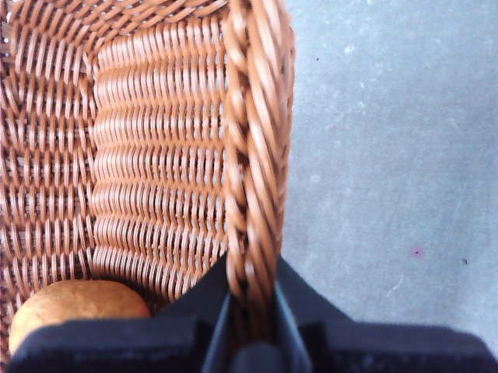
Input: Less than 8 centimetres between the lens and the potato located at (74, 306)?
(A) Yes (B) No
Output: (B)
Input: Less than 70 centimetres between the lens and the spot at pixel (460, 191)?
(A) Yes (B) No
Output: (A)
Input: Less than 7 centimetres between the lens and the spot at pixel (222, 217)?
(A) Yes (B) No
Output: (B)
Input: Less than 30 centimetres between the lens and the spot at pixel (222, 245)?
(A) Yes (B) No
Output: (A)
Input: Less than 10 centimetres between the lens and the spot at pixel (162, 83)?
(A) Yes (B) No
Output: (B)
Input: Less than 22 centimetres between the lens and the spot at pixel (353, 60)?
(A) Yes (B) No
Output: (B)
